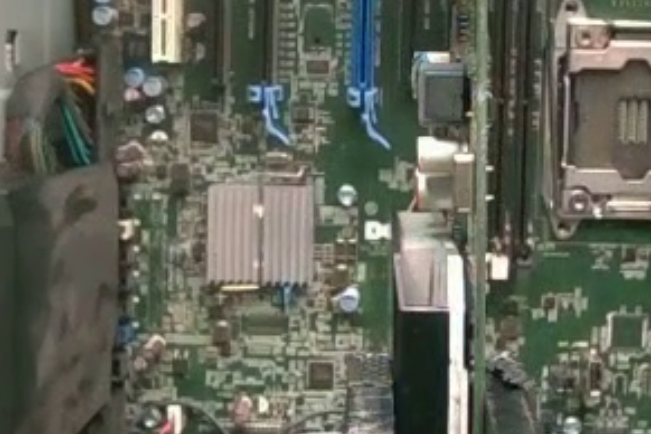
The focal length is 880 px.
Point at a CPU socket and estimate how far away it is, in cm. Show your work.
Position in the image: (636, 88)
Edge pixels: (631, 220), (636, 21)
Size in the image = √((636 - 631)² + (220 - 21)²) = 199 px
Actual size ≈ 8.4 cm
Depth = focal length × actual size / size in the image = 880 × 8.4 / 199 = 37.1 cm
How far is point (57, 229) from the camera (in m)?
0.291
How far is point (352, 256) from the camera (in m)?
0.378
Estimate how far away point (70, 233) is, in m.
0.302
